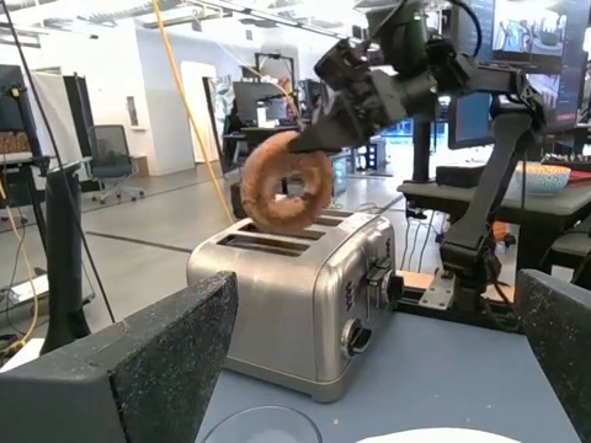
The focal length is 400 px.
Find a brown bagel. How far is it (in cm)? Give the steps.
Pixel: (285, 215)
Opposite edges: (249, 157), (319, 212)
Apparent size = √((319 − 249)² + (212 − 157)²) = 89 px
True size ≈ 10.6 cm
Depth = focal length × true size ÷ apparent size = 400 × 10.6 ÷ 89 = 47.6 cm
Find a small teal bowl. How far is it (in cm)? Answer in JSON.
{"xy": [547, 177], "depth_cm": 99.9}
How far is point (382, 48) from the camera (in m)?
0.47
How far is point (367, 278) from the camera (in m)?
0.62
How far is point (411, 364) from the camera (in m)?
0.63
